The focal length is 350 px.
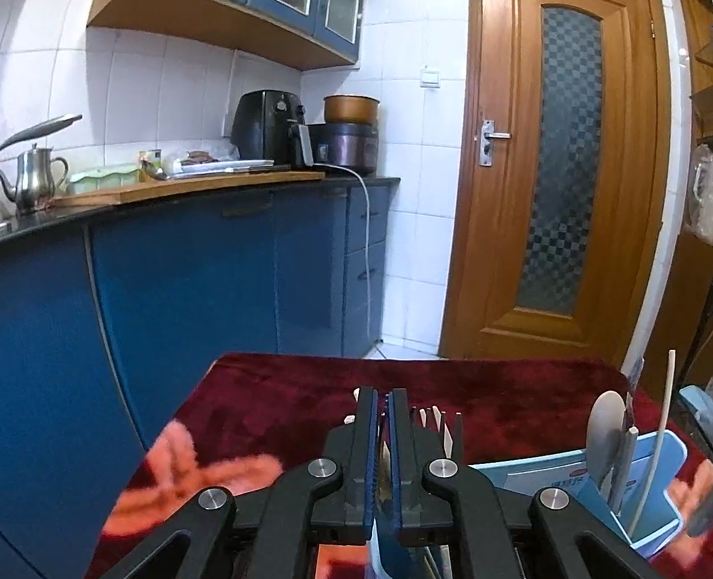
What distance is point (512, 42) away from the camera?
996 millimetres

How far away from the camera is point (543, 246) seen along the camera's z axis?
122.1cm

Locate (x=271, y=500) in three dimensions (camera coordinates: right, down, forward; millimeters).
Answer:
(-19, 45, 65)

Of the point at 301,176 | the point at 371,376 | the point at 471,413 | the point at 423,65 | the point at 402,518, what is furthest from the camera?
the point at 423,65

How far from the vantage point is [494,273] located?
1313 mm

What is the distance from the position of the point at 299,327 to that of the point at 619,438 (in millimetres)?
950

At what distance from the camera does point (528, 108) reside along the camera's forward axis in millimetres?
1070

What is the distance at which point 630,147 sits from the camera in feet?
3.168

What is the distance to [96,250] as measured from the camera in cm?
43.5

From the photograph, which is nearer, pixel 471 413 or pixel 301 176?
pixel 471 413

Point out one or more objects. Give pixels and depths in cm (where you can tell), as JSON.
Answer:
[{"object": "holder", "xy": [663, 493], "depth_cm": 13.0}, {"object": "pale chopstick", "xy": [387, 467]}]

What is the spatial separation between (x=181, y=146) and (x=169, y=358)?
0.777m

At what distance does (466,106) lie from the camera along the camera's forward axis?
120.0cm

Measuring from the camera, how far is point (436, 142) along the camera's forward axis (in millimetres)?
1333

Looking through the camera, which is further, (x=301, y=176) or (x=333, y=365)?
(x=301, y=176)

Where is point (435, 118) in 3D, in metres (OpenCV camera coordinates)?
(0.308, -0.701, 1.303)

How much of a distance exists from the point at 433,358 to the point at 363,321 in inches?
15.18

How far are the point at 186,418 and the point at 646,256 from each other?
1529mm
